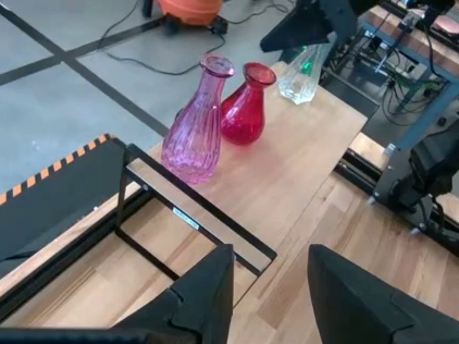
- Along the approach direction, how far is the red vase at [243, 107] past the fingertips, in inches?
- Still 14.7 inches.
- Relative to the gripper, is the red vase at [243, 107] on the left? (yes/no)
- yes
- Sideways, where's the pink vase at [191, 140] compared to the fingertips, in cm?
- 6.9 centimetres to the left, more or less.
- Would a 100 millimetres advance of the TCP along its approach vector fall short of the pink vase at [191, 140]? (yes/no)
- yes
